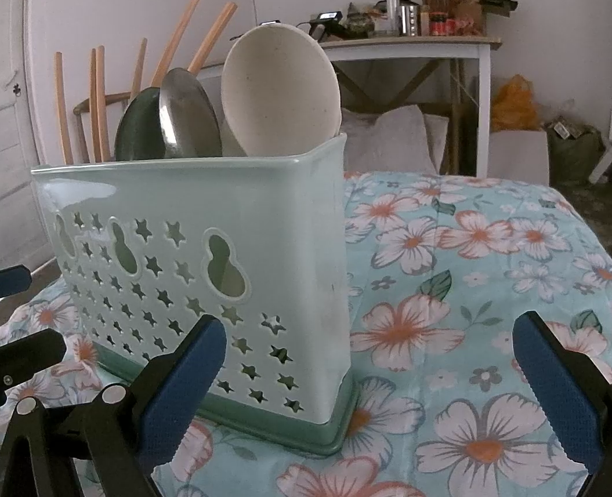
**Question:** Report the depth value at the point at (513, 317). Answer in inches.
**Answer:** Maybe 8 in.

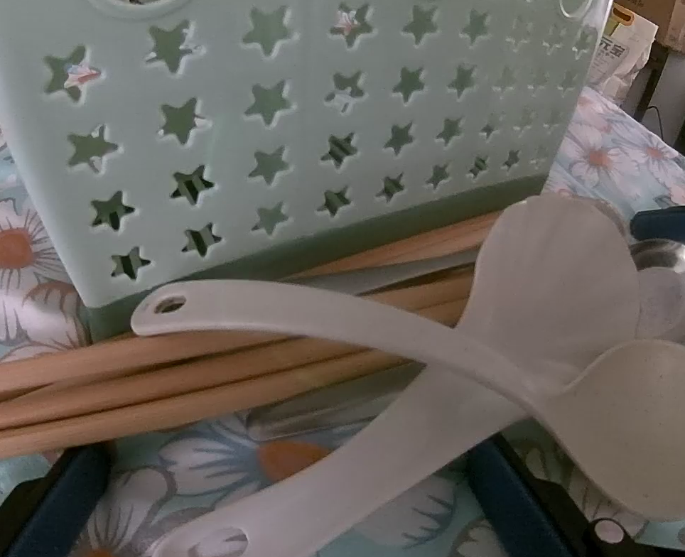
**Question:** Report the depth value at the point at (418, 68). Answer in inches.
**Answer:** Maybe 4 in.

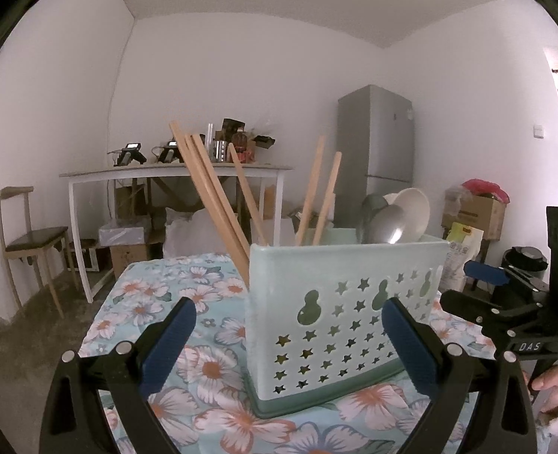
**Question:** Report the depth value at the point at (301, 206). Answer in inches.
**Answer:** Maybe 91 in.

